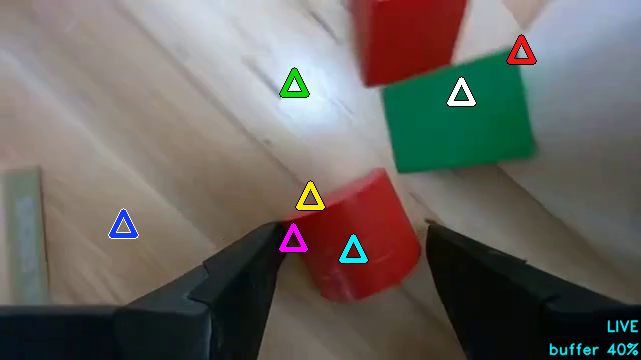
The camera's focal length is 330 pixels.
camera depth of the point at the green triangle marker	105 millimeters
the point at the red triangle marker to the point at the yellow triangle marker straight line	88 millimeters
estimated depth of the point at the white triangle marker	93 millimeters
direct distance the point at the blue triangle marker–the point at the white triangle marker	110 millimeters
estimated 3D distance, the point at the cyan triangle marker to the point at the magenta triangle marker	20 millimeters
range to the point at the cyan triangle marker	92 millimeters
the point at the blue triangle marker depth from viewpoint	101 millimeters
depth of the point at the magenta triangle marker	102 millimeters
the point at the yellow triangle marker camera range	108 millimeters
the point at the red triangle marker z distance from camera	111 millimeters
